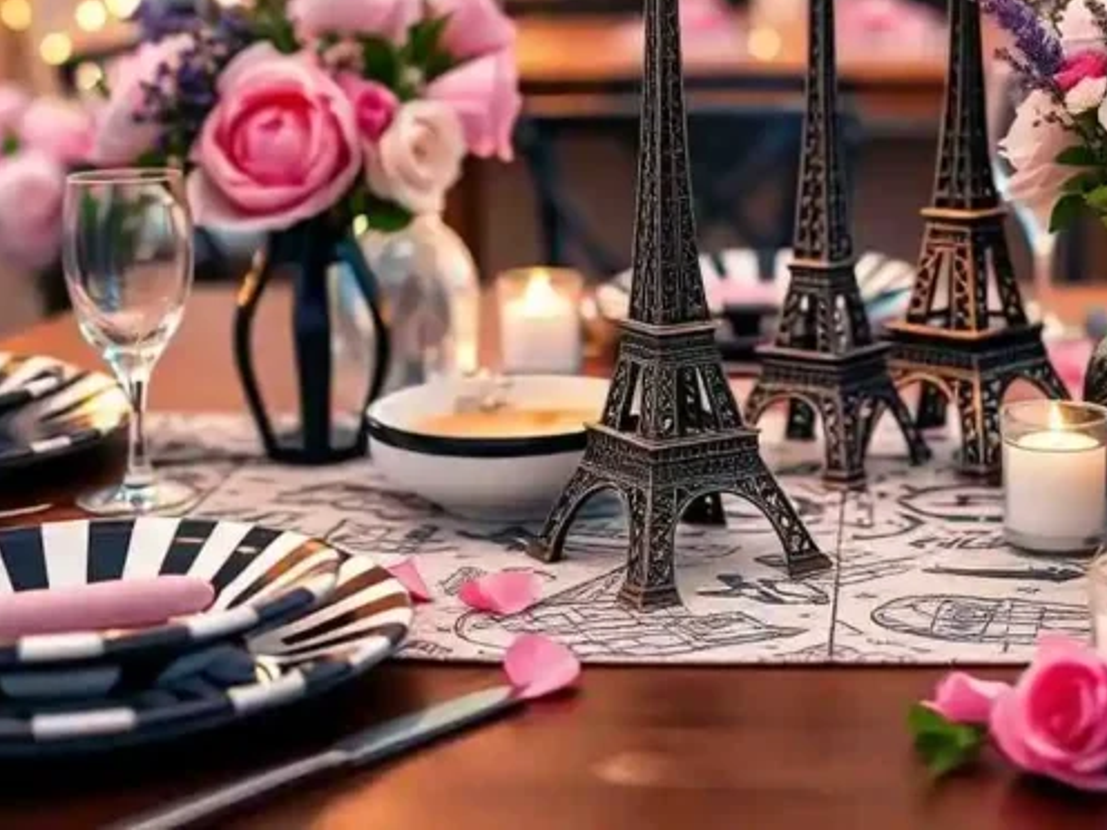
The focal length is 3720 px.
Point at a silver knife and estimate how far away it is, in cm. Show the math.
Position in the image: (333, 759)
Opposite edges: (110, 828), (516, 697)
Size in the image = sqrt((516 - 110)^2 + (828 - 697)^2) = 427 px
True size ≈ 14.8 cm
Depth = focal length * true size / size in the image = 3720 * 14.8 / 427 = 128.9 cm
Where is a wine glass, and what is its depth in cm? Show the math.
Position in the image: (130, 302)
Opposite edges: (126, 170), (139, 514)
Size in the image = sqrt((139 - 126)^2 + (514 - 170)^2) = 344 px
True size ≈ 14.4 cm
Depth = focal length * true size / size in the image = 3720 * 14.4 / 344 = 155.7 cm
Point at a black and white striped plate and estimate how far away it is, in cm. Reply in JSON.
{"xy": [56, 728], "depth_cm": 125.0}
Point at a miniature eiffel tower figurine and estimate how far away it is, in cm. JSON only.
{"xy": [670, 344], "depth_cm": 150.7}
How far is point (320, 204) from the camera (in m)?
1.696
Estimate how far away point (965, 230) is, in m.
1.684
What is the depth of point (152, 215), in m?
1.568
